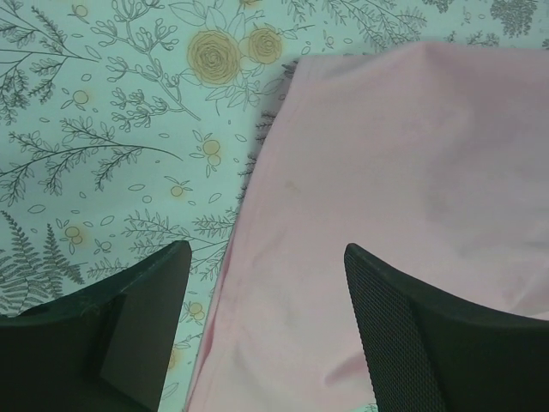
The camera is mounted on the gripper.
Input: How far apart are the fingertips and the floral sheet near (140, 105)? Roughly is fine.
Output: About 15cm
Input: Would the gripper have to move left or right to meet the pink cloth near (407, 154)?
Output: Right
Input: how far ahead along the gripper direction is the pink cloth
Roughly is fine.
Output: About 16cm
